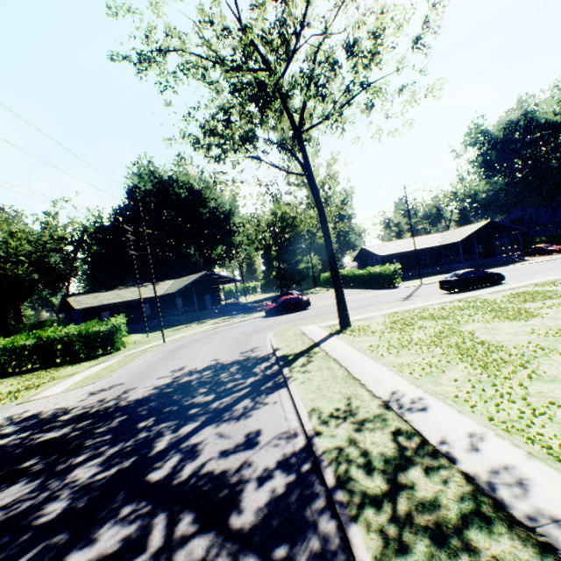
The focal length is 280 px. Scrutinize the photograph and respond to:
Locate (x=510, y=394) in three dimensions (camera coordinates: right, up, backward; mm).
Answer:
(5399, -2684, -6582)

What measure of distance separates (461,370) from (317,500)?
240 inches

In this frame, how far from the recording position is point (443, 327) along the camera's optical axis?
13250mm

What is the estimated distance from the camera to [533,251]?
4356 centimetres

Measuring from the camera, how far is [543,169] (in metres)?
70.6

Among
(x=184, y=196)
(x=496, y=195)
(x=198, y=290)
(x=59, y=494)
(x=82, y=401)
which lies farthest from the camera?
(x=496, y=195)

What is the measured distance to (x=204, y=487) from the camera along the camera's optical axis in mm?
5320

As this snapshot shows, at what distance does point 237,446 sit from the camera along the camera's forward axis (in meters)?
6.51

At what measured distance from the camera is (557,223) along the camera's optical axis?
190 ft

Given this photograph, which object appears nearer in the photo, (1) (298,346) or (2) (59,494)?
(2) (59,494)

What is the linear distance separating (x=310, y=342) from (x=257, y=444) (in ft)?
27.9

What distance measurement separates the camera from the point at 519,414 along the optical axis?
5820mm

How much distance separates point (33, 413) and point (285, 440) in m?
11.4

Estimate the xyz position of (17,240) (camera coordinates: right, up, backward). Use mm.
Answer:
(-44165, 6687, -47031)

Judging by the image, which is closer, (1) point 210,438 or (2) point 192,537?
(2) point 192,537

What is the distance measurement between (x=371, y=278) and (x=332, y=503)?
39214 mm

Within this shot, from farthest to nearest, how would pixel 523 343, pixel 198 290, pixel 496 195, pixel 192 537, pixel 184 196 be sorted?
pixel 496 195 > pixel 184 196 > pixel 198 290 > pixel 523 343 > pixel 192 537

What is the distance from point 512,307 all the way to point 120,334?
2766cm

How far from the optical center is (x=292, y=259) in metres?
67.2

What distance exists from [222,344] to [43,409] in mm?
9277

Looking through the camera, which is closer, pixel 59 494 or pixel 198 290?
pixel 59 494

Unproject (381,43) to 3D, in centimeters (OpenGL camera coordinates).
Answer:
(382, 895, -1059)

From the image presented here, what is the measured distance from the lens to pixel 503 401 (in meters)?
6.36
